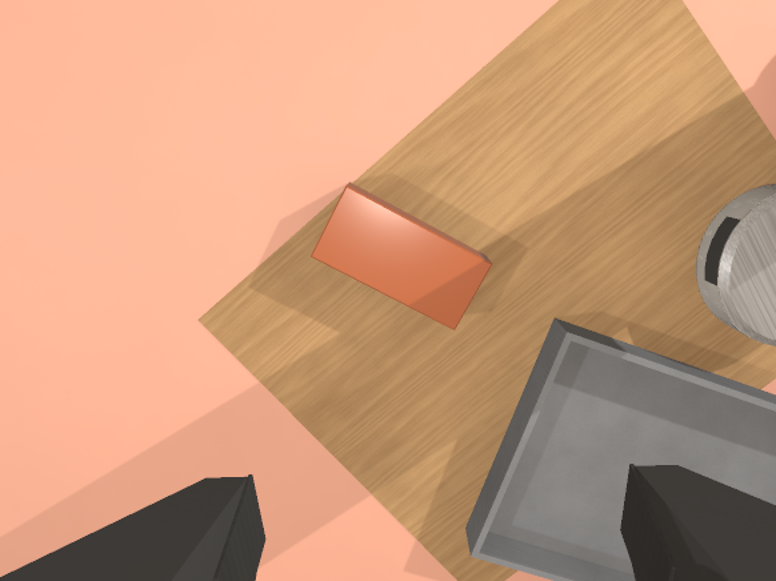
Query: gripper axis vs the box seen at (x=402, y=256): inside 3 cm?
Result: no
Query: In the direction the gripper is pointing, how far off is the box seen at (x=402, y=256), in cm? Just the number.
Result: 23.0
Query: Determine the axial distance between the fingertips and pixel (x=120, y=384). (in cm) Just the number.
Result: 23.3
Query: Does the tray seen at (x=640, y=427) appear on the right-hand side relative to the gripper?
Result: yes
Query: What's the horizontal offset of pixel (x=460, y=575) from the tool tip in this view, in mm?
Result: 20 right
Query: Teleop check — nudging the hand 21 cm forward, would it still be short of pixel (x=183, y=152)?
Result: yes
